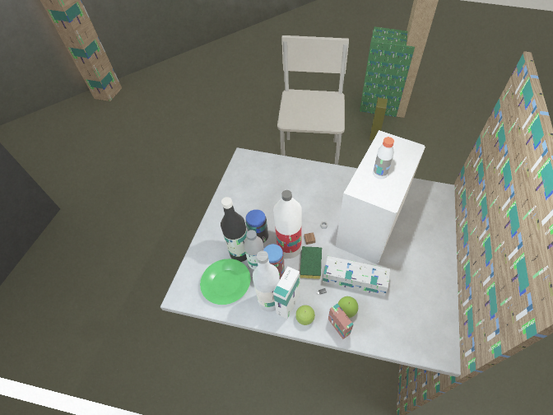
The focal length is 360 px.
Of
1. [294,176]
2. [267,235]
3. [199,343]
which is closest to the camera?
[267,235]

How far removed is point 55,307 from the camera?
2.18 m

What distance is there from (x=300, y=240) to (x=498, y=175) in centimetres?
64.3

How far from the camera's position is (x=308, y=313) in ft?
3.60

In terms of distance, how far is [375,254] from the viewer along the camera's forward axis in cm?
119.3

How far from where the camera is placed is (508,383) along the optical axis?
5.766 feet

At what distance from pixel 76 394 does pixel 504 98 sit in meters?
2.28

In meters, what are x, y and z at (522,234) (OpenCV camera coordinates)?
(0.577, 0.063, 0.791)

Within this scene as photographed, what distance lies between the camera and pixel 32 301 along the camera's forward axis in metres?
2.21

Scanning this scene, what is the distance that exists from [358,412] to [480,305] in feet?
3.58

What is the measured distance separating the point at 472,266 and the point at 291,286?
570 mm

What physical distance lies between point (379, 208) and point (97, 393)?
174.1cm

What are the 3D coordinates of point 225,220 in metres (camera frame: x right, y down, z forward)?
(-0.151, 0.039, 1.111)

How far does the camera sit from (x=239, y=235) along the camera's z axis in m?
1.15

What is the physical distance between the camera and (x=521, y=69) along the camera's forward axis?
38.04 inches

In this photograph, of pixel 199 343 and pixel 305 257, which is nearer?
pixel 305 257

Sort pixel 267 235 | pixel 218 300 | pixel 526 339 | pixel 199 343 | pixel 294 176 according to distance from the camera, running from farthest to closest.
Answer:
pixel 199 343
pixel 294 176
pixel 267 235
pixel 218 300
pixel 526 339

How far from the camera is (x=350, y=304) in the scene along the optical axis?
1.10 meters

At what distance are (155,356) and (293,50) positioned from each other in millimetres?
1974

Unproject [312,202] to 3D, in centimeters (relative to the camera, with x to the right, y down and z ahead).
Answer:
(14.3, -2.1, 141.8)

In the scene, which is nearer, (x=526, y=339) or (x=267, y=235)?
(x=526, y=339)

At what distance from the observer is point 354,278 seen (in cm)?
114.1
